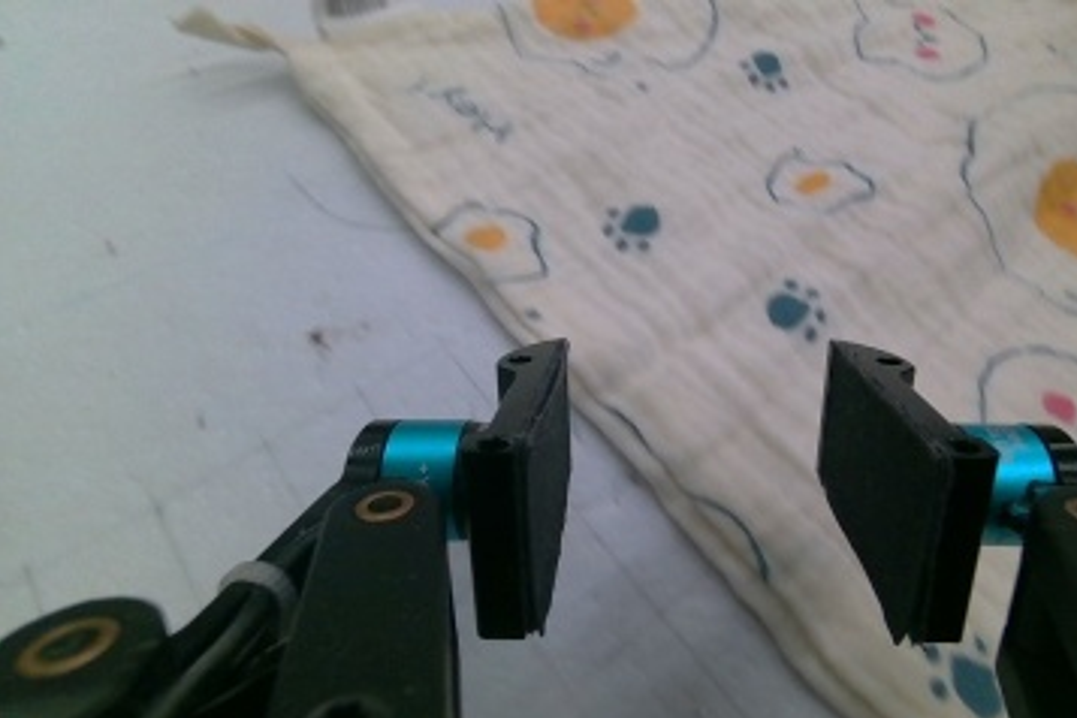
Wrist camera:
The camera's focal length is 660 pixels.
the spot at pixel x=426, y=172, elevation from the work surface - 0.00 m
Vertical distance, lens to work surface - 0.12 m
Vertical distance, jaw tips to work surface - 0.02 m
